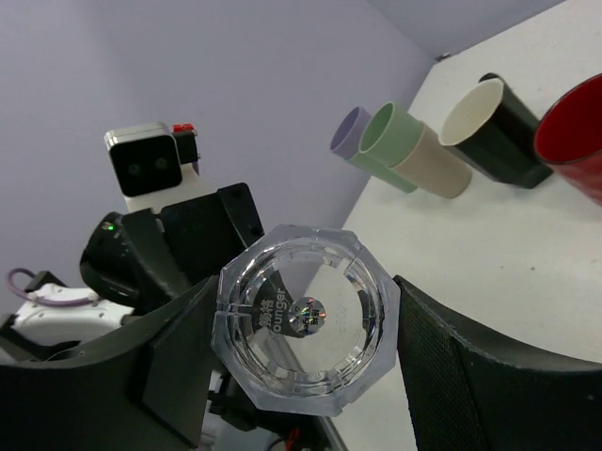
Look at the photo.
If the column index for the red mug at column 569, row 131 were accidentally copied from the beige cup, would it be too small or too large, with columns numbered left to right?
Too small.

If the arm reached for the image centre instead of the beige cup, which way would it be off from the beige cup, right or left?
Left.

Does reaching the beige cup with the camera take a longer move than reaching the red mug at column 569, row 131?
Yes.

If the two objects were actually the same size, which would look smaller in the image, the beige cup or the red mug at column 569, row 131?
The beige cup.

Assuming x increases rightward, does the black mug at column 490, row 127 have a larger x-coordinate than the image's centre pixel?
Yes.

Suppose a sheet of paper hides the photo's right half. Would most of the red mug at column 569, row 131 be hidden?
Yes.

